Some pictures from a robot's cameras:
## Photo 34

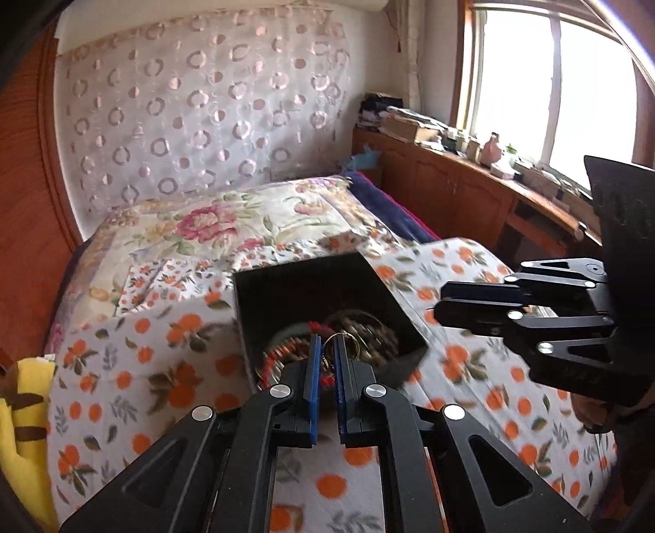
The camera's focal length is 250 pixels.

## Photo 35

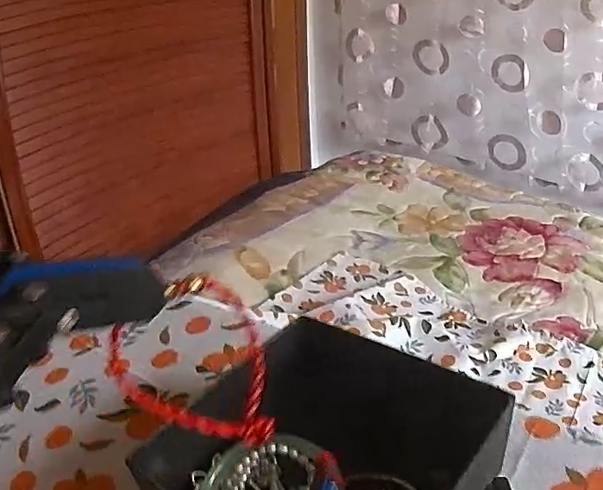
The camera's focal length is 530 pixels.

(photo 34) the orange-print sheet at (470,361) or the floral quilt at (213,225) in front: orange-print sheet
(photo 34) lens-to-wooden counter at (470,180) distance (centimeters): 116
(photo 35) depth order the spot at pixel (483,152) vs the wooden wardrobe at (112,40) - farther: spot at pixel (483,152)
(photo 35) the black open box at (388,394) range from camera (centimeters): 26
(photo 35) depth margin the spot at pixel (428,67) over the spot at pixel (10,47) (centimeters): 125
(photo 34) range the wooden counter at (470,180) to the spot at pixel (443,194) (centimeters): 23
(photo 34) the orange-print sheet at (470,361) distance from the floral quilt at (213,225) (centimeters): 97
